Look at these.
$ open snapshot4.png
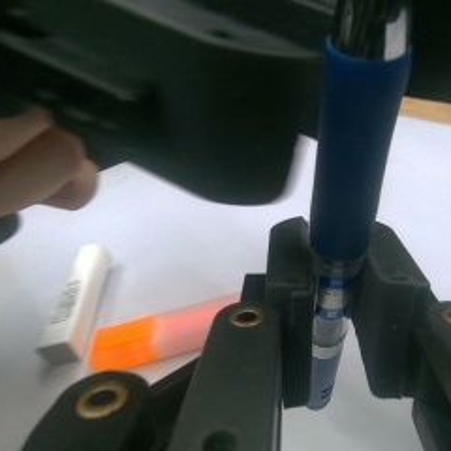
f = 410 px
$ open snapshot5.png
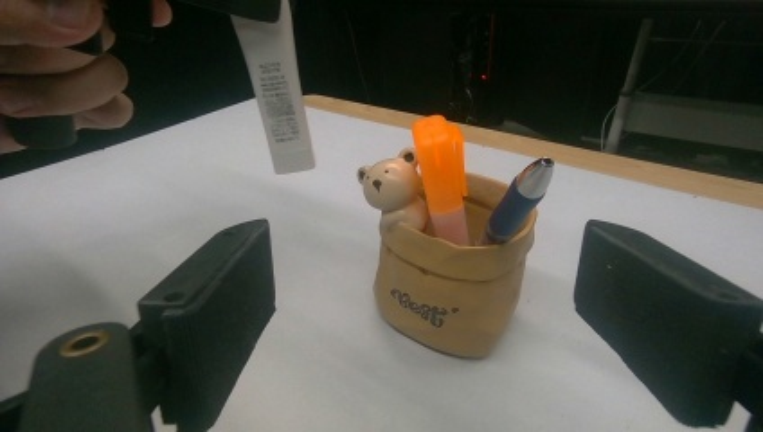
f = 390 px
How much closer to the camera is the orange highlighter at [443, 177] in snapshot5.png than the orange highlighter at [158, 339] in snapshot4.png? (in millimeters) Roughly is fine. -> 58 mm.
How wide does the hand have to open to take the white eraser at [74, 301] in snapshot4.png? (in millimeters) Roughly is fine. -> 23 mm.
